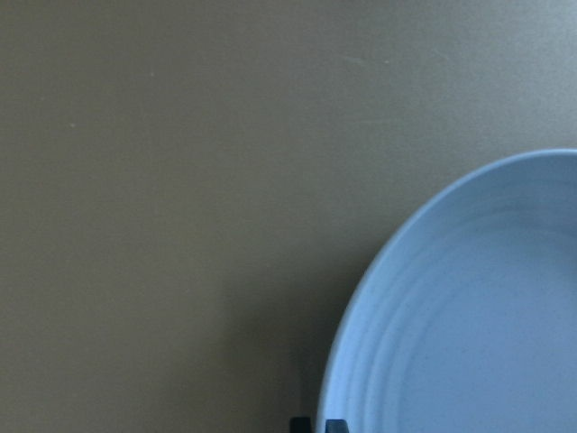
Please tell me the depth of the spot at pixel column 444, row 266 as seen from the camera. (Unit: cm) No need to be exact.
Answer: 19 cm
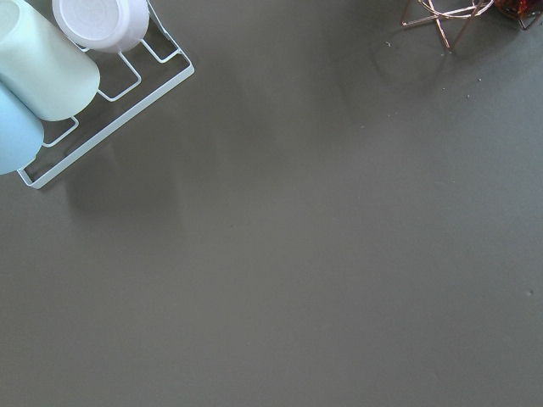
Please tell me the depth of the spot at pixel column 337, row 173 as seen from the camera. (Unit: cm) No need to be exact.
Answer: 43 cm
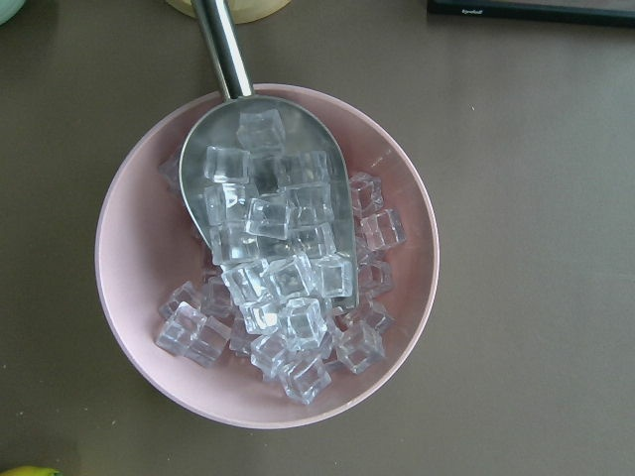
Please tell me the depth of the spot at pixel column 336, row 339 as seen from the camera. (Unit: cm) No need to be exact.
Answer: 29 cm
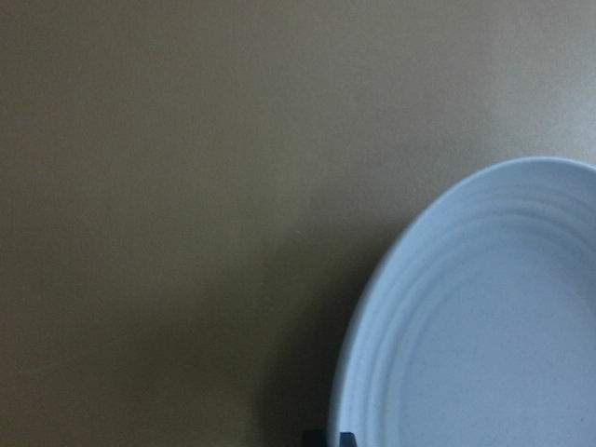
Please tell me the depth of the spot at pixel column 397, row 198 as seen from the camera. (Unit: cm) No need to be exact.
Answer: 20 cm
